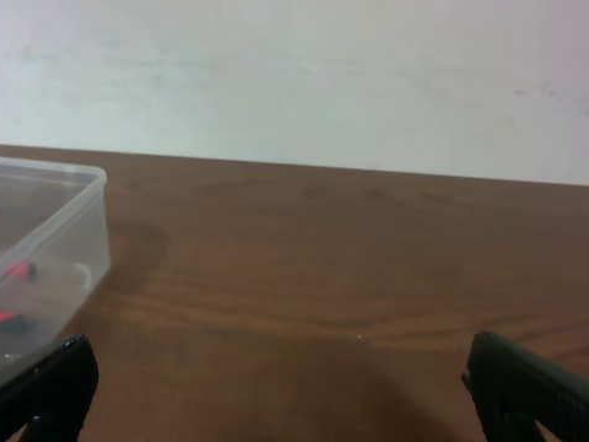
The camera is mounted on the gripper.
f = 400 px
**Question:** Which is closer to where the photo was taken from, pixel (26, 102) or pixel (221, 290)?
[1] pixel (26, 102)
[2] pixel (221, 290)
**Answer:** 2

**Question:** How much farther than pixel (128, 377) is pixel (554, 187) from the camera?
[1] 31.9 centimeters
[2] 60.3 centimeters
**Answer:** 1

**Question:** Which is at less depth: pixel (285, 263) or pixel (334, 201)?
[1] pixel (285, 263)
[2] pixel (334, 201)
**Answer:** 1

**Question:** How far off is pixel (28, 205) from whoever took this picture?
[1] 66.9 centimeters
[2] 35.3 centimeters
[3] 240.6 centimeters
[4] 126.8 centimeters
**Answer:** 2

